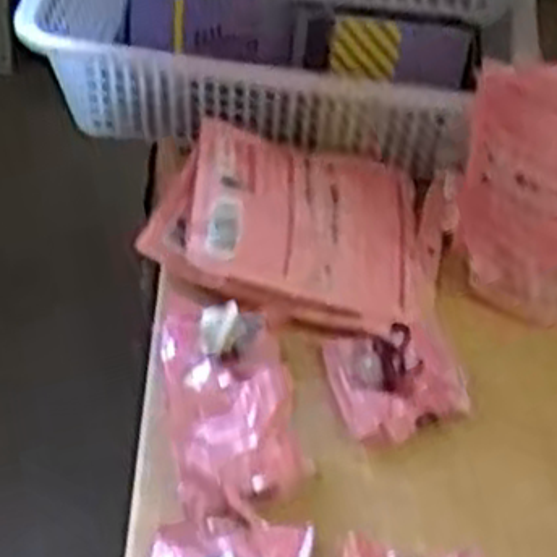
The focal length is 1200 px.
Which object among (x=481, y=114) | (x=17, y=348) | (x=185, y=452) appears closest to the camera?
(x=185, y=452)

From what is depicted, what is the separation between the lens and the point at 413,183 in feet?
2.75

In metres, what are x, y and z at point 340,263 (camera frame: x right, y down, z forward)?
(0.039, -0.010, 0.758)

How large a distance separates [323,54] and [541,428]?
0.29 meters

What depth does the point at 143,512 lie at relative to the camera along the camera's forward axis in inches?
25.57

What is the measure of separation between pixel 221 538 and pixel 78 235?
4.364 feet

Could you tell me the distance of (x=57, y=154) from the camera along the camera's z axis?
6.012ft

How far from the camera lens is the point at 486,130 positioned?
74.6cm

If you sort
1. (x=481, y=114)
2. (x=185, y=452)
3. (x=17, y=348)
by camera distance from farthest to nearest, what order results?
(x=17, y=348) > (x=481, y=114) > (x=185, y=452)

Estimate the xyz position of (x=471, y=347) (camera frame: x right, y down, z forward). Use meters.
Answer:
(0.123, 0.043, 0.781)

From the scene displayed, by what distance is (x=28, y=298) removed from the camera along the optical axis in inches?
76.99

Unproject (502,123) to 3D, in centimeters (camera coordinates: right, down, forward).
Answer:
(13.7, -9.5, 73.6)

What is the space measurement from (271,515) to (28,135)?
1295 millimetres

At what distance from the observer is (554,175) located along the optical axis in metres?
0.72

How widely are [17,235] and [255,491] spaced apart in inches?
52.40

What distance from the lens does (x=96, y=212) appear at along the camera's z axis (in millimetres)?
1877

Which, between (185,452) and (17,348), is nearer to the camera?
(185,452)

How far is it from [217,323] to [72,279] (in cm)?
126.0

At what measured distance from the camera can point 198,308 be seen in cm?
73.6

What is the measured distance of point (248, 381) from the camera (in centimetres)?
69.3

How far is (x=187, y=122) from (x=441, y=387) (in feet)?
0.90

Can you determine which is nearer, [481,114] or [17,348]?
[481,114]
